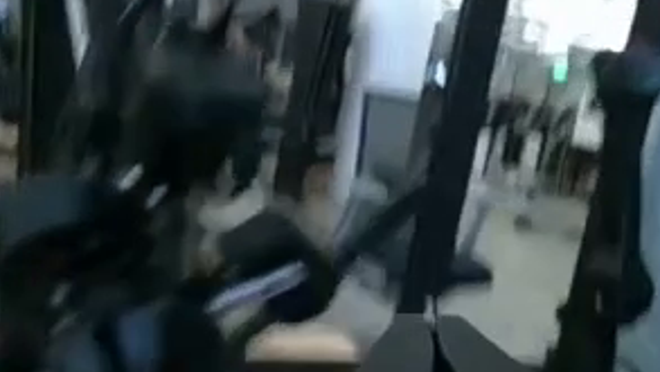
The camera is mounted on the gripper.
depth of point (546, 80)
[cm] Format: JSON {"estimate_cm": 428}
Distance of point (532, 120) from the lens? [cm] Format: JSON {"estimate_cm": 432}
Please determine whether point (237, 280) is closer to the camera than point (541, 273). Format: JSON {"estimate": true}
Find the distance between point (116, 197) and the camera. [cm] Format: JSON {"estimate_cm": 33}
Which is closer to the camera if you compare point (537, 21) and point (246, 273)? Format: JSON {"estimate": "point (246, 273)"}
